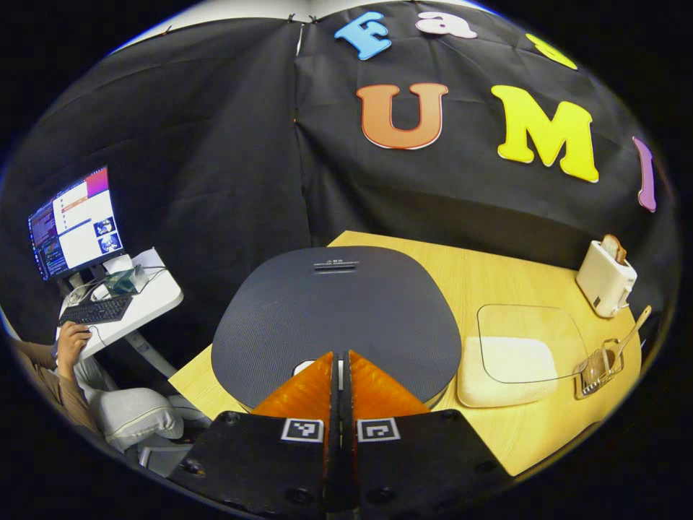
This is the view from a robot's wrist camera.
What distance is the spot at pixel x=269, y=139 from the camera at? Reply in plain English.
The spot at pixel x=269, y=139 appears at a camera distance of 27.9 inches.

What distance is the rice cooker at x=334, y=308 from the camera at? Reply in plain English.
The rice cooker at x=334, y=308 appears at a camera distance of 7.1 inches.

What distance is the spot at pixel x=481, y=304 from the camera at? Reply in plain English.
The spot at pixel x=481, y=304 appears at a camera distance of 17.1 inches.

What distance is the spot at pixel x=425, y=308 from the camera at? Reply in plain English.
The spot at pixel x=425, y=308 appears at a camera distance of 6.9 inches.

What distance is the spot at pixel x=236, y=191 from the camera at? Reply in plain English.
The spot at pixel x=236, y=191 appears at a camera distance of 29.6 inches.

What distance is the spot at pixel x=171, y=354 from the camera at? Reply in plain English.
The spot at pixel x=171, y=354 appears at a camera distance of 26.2 inches.

